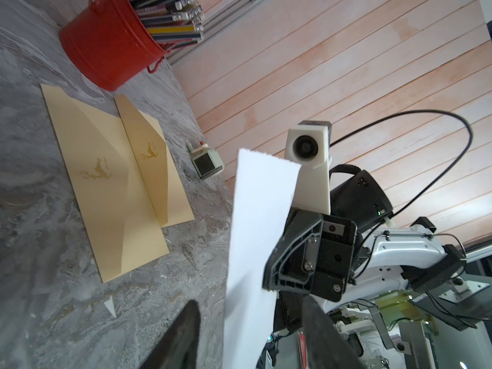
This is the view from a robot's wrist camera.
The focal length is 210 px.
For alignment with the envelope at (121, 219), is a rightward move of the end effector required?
no
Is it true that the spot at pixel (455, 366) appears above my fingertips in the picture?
no
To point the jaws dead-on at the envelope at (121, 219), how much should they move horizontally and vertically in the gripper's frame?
16.2 cm left; 6.0 cm down
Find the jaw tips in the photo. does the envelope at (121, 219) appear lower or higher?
higher
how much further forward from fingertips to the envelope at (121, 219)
15.1 cm
